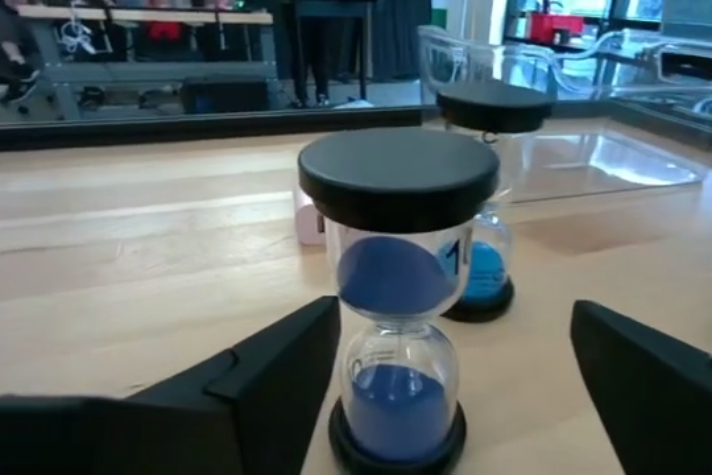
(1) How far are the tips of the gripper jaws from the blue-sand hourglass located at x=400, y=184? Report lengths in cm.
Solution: About 4 cm from the blue-sand hourglass located at x=400, y=184.
